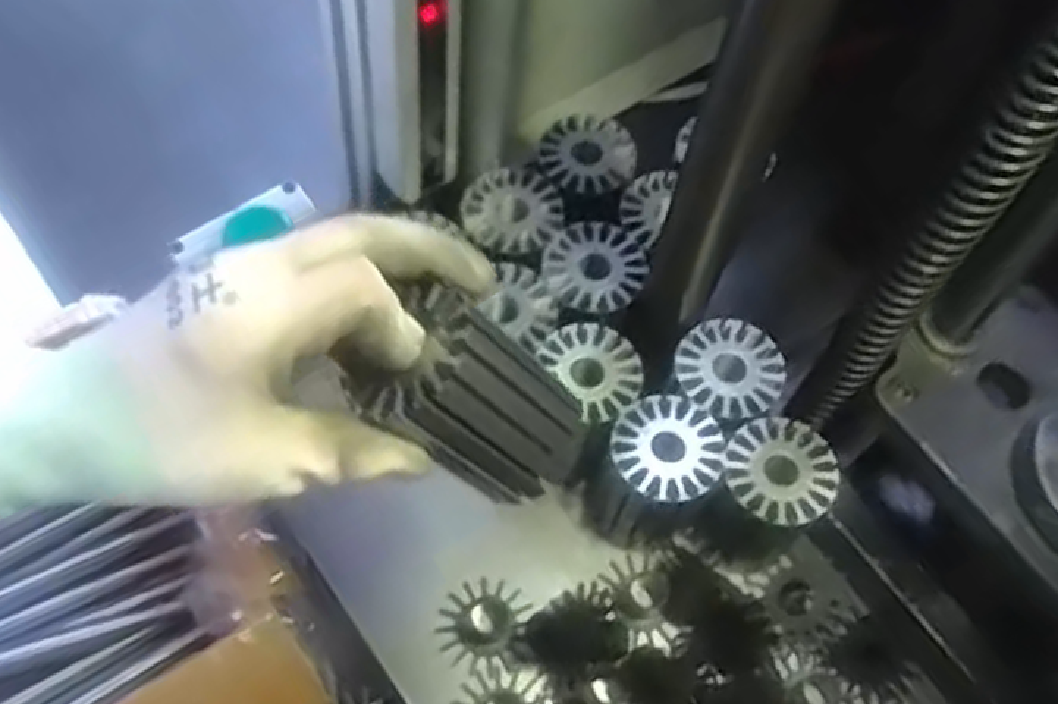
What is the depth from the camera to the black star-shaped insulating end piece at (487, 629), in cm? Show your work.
Edge pixels: (436, 625), (523, 625)
Actual size across the line of sight ~ 4.4 cm
Apparent size = 523 - 436 = 87 px
Focal length ~ 1130 px
Depth = focal length * actual size / apparent size = 1130 * 4.4 / 87 = 57.1 cm
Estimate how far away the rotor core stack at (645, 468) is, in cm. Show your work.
Edge pixels: (584, 507), (721, 427)
Actual size across the line of sight ~ 7.9 cm
Apparent size = sqrt((721 - 584)**2 + (507 - 427)**2) = 159 px
Depth = focal length * actual size / apparent size = 1130 * 7.9 / 159 = 56.1 cm
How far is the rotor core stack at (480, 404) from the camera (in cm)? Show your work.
Edge pixels: (396, 288), (588, 433)
Actual size across the line of sight ~ 8.7 cm
Apparent size = sqrt((588 - 396)**2 + (433 - 288)**2) = 241 px
Depth = focal length * actual size / apparent size = 1130 * 8.7 / 241 = 40.8 cm
